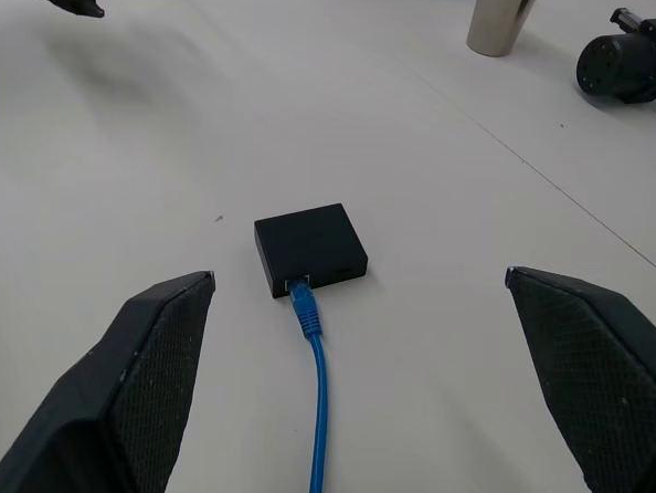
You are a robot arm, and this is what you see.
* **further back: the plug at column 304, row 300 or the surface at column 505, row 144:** The surface at column 505, row 144
